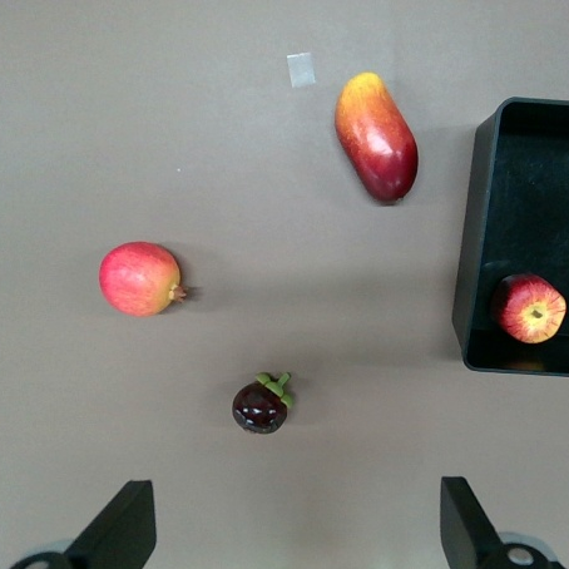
[request] What lateral and vertical jog brings the TCP onto the line toward the box at <479, 238>?
[reply] 14.4 cm right / 9.9 cm up
[request] Tool tip moves 50 cm along its heading. Still short of the box at <479, 238> afterwards? Yes or no?
[reply] no
